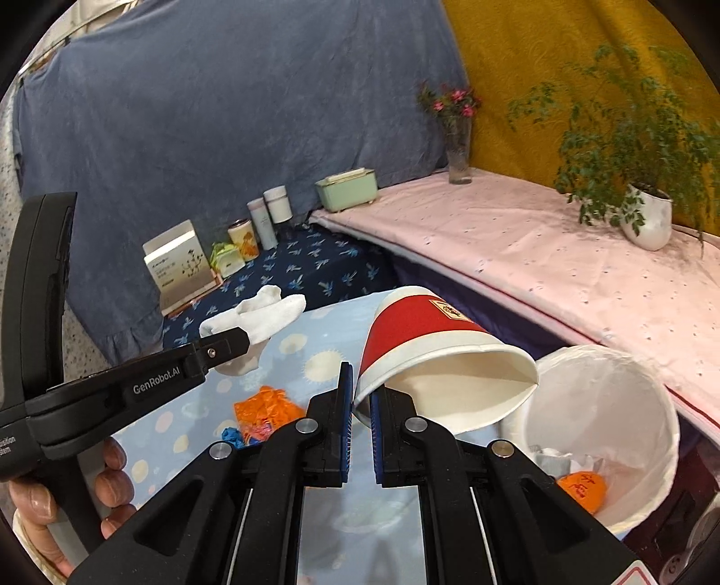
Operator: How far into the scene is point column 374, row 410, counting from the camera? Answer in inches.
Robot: 3.6 in
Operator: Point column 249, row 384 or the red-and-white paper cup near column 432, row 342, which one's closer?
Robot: the red-and-white paper cup near column 432, row 342
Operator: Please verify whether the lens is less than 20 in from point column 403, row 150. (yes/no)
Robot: no
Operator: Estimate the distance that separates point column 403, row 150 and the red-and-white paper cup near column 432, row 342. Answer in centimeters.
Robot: 116.4 cm
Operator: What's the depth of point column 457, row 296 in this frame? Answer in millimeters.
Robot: 734 mm
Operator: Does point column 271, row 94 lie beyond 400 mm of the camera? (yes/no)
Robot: yes
